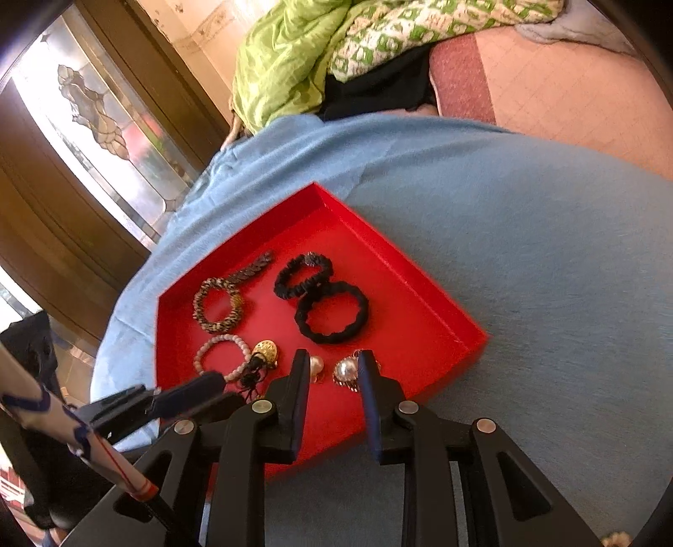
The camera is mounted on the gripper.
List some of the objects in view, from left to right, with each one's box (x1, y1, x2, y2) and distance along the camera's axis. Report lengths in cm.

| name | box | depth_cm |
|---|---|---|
| red tray | [156, 183, 487, 462] | 16.2 |
| beaded bracelet | [193, 334, 252, 383] | 19.5 |
| beaded bracelet | [193, 278, 243, 334] | 23.1 |
| black hair tie | [274, 252, 334, 300] | 22.9 |
| black hair tie | [294, 281, 369, 344] | 20.5 |
| black cloth | [318, 44, 437, 121] | 35.0 |

